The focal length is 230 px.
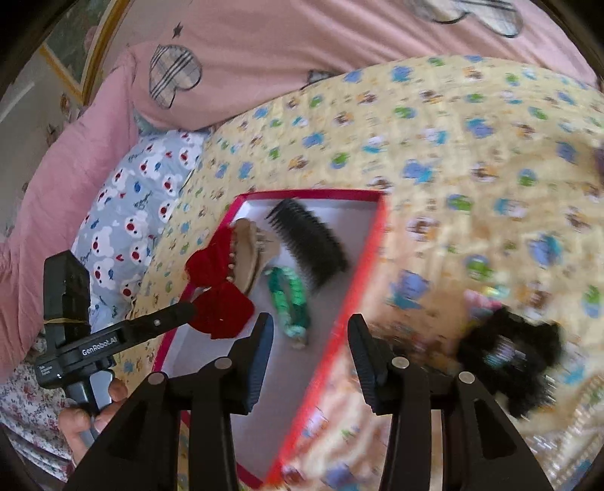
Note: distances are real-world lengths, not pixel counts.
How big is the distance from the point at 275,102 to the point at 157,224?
0.387m

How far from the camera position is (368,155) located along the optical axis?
0.257 metres

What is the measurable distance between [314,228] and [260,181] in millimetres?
151

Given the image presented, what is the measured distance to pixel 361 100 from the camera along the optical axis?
0.905ft

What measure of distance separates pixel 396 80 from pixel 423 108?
68 mm

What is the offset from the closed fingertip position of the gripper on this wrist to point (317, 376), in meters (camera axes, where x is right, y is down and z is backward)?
(0.007, 0.046, -0.019)

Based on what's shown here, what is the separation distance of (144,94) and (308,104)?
0.501 meters

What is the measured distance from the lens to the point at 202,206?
0.418 m

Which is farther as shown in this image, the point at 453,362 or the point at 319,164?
the point at 319,164

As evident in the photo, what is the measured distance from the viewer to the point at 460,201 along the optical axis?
0.185 m

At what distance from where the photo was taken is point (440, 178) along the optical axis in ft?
0.671

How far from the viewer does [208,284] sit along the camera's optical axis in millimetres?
254

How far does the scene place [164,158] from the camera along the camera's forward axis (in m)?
0.463

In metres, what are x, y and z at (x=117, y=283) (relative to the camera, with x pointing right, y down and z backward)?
(-0.416, 0.056, -0.385)

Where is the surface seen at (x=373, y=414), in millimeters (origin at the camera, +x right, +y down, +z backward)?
(51, 119, -143)

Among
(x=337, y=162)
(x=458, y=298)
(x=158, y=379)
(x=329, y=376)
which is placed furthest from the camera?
(x=337, y=162)

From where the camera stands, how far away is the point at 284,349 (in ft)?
0.648

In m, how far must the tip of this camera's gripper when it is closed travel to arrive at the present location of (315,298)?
0.076

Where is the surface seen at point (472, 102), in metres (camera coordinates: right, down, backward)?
(0.210, -0.197, -0.186)

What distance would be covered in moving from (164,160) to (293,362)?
21.78 inches

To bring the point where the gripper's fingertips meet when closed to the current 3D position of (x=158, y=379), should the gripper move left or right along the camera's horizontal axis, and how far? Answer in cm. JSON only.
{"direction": "left", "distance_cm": 5.4}

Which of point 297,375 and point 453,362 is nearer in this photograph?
point 453,362

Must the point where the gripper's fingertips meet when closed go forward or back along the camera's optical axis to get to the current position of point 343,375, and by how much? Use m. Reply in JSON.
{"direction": "forward", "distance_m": 0.042}

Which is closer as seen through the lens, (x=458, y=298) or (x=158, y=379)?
(x=158, y=379)

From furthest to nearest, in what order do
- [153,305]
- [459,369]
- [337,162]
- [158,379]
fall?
[153,305] > [337,162] > [459,369] > [158,379]

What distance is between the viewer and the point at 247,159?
1.235 ft

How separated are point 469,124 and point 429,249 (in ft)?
0.564
